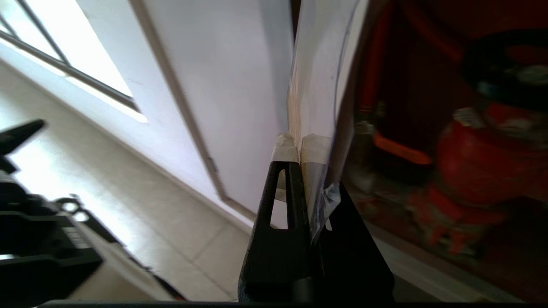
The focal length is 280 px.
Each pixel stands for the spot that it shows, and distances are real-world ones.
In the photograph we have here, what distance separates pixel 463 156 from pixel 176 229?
162.3 centimetres

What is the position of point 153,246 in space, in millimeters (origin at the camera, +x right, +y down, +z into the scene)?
(-709, 523, 1584)

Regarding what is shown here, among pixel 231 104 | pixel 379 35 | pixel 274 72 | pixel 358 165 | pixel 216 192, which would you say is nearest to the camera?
pixel 379 35

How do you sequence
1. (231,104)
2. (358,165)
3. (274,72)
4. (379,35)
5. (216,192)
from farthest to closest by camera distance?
1. (216,192)
2. (231,104)
3. (274,72)
4. (358,165)
5. (379,35)

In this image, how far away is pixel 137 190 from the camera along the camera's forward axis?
1.90m

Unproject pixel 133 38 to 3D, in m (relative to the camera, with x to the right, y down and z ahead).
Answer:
(-0.456, -0.368, 0.874)

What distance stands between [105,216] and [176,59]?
141.1cm

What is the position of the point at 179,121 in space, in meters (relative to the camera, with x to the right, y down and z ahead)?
(-0.380, -0.128, 1.081)

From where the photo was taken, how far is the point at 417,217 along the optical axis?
0.41m

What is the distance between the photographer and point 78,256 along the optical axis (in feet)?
0.94

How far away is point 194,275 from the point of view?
1424 millimetres

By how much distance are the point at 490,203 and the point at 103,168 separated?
2376 millimetres

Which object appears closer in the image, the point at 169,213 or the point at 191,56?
the point at 191,56

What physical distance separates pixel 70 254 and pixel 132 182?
1.87 metres

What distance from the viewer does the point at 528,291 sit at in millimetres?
345

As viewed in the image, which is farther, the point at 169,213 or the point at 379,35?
the point at 169,213

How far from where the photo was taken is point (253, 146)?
906 millimetres

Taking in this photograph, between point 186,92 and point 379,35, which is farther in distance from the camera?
point 186,92

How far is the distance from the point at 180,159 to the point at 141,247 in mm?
615

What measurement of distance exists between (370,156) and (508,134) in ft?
0.60

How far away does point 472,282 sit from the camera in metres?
0.36

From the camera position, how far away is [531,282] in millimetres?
351

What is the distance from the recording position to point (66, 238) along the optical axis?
28.3cm
